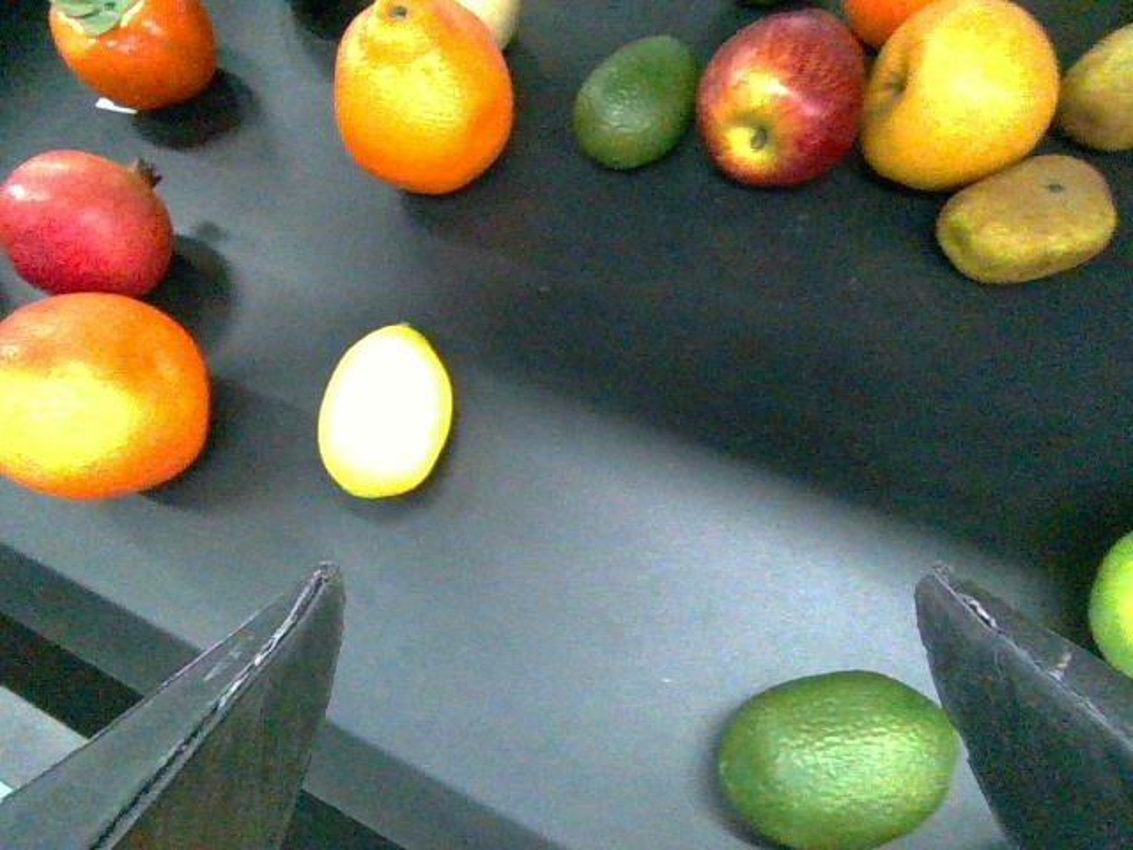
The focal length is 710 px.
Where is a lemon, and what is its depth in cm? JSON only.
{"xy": [383, 409], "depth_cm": 29.7}
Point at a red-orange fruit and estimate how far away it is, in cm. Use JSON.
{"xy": [98, 395], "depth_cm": 28.8}
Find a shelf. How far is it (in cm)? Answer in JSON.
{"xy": [709, 514], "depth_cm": 30.9}
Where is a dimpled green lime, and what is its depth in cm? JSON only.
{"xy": [836, 758], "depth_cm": 22.5}
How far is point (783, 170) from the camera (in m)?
0.35
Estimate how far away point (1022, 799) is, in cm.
8.1
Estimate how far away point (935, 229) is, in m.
0.35
